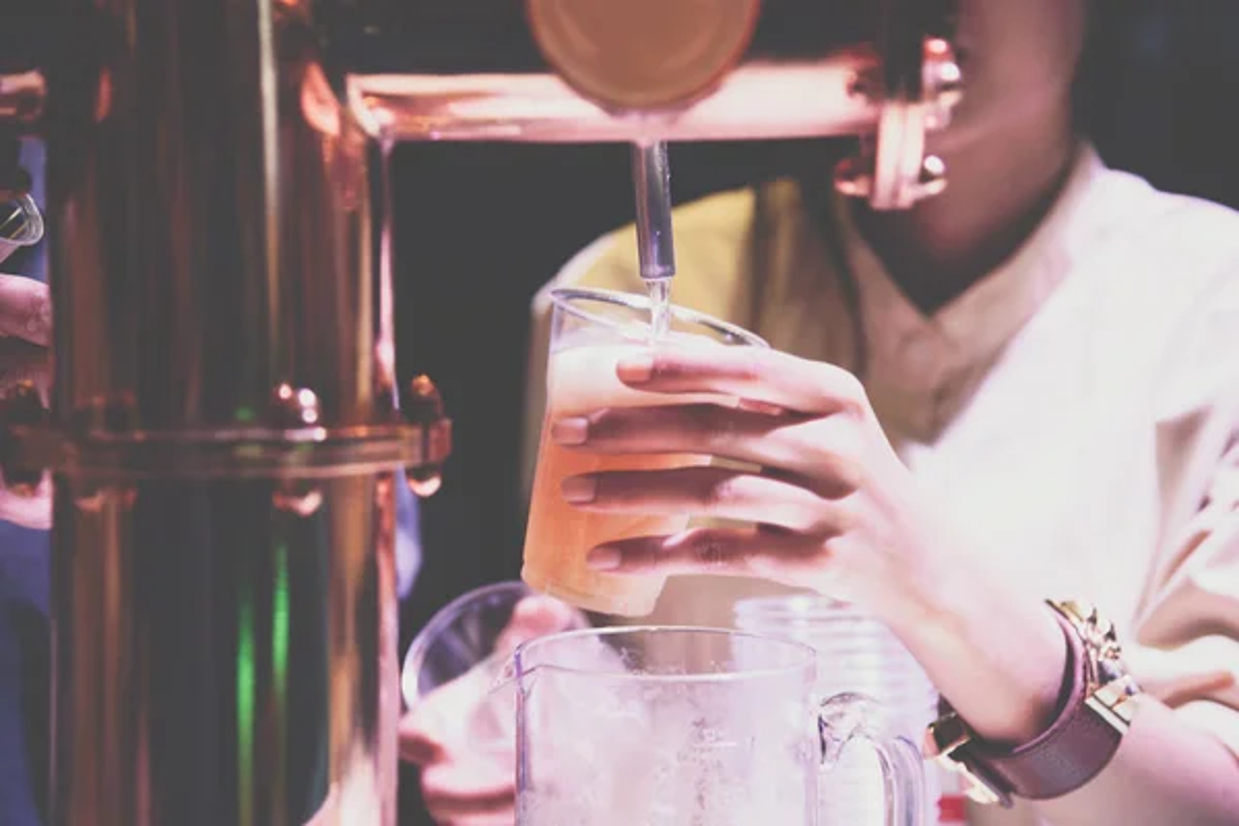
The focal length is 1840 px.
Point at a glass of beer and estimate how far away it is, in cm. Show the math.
Position in the image: (587, 393)
Edge pixels: (575, 604), (628, 294)
Span in the image = sqrt((628 - 575)^2 + (604 - 294)^2) = 314 px
Real span: about 11.8 cm
Depth = focal length * real span / span in the image = 1840 * 11.8 / 314 = 69.1 cm
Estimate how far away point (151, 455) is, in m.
0.484
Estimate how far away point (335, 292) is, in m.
0.493
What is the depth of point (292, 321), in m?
0.488
